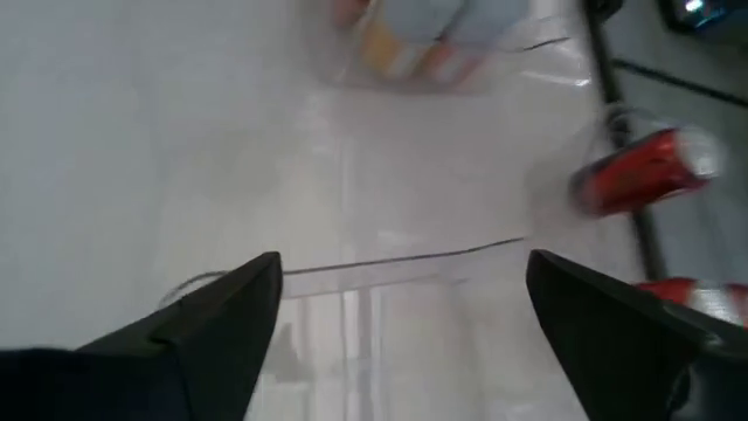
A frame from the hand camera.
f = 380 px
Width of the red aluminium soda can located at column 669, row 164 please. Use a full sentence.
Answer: The real-world width of the red aluminium soda can located at column 669, row 164 is close to 6.5 centimeters.
